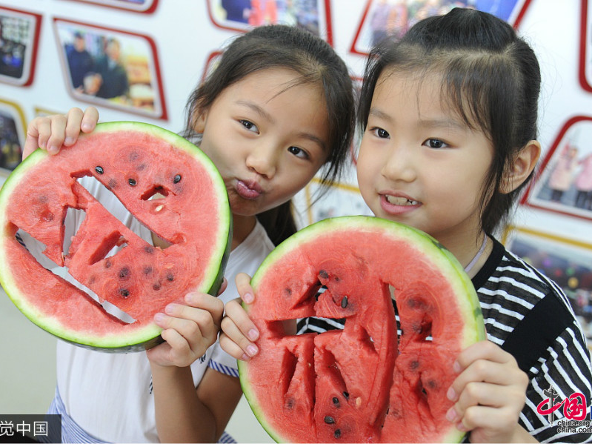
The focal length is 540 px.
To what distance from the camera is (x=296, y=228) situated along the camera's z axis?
5.88 feet

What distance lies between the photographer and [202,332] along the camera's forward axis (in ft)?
3.34

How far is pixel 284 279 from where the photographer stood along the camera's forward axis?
103cm

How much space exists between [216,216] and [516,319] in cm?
67

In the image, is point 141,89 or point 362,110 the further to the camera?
point 141,89

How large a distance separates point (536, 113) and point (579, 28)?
95 centimetres

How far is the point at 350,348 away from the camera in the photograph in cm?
100

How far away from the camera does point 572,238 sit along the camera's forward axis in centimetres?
218

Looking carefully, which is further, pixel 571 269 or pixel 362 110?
pixel 571 269

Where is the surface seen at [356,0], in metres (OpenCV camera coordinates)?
(0.25, -0.91, 2.23)

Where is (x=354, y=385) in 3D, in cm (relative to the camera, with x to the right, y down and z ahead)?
(11, 30, 100)

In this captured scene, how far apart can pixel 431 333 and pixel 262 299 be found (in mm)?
326

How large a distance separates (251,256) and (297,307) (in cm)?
46

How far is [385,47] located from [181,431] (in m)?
0.99

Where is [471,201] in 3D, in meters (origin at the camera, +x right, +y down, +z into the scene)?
(0.35, -0.04, 1.10)

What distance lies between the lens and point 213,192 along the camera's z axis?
1.11 m

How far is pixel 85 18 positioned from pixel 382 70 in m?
2.16

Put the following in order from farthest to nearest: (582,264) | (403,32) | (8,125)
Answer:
(8,125)
(582,264)
(403,32)

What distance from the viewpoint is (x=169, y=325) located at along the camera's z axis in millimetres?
996

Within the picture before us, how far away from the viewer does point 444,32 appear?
3.72 feet

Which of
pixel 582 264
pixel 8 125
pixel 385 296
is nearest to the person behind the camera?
pixel 385 296

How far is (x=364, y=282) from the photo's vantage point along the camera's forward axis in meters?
1.01

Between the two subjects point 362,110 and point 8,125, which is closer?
point 362,110
